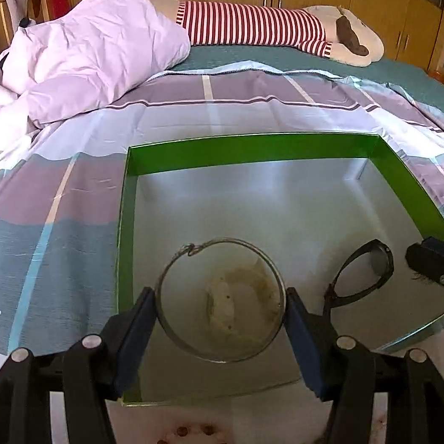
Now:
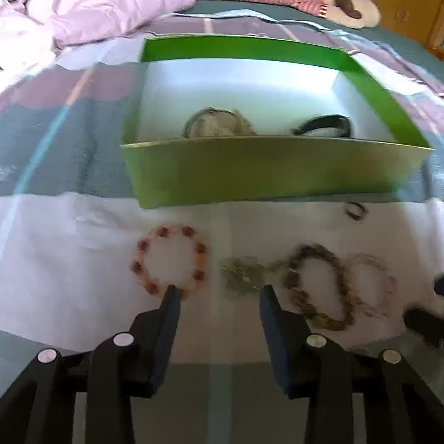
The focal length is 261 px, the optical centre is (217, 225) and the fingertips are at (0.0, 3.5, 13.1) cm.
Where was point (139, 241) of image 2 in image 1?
[159, 440]
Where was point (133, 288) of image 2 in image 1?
out of view
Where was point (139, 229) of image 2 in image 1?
[157, 427]
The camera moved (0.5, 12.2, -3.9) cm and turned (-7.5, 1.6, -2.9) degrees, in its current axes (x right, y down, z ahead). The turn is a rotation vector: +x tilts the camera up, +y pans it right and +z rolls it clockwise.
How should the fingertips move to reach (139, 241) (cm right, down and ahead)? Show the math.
Match in image 1: (159, 440)
Lens distortion: too large to triangulate
Estimated depth ≈ 19.5 cm
Right of the camera ≈ -6.1 cm
Down from the camera ≈ 1.2 cm
Offset = (right, down, depth) - fingertips = (-6.1, 1.2, 19.5) - (0.0, 3.5, 13.1) = (-6.1, -2.3, 6.4) cm
If I closed now, would that point be between the fingertips? no
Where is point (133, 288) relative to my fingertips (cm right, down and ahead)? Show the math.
Match in image 1: out of view, so can't triangulate
Estimated depth ≈ 17.6 cm
Right of the camera ≈ -6.0 cm
Down from the camera ≈ 4.5 cm
Offset = (right, down, depth) - fingertips = (-6.0, 4.5, 17.6) - (0.0, 3.5, 13.1) = (-6.0, 1.0, 4.5) cm
If I closed now, would that point be between the fingertips? no
